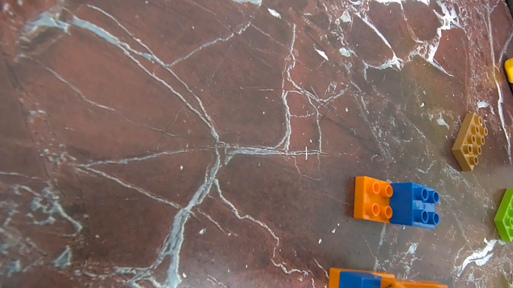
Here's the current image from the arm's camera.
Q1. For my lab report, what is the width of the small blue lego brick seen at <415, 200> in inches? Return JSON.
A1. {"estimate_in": 1.4}

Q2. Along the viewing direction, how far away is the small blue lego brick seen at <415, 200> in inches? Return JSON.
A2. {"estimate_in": 8.5}

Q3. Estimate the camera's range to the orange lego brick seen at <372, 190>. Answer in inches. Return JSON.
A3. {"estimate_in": 8.3}

